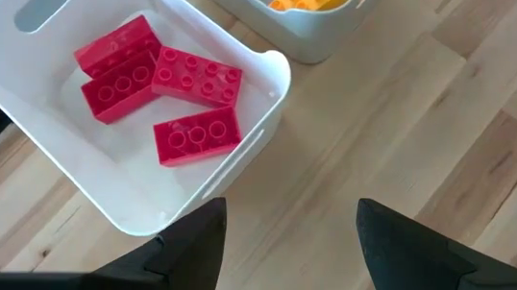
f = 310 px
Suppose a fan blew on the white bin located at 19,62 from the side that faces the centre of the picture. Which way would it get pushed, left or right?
left

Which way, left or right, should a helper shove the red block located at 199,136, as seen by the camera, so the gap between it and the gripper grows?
left

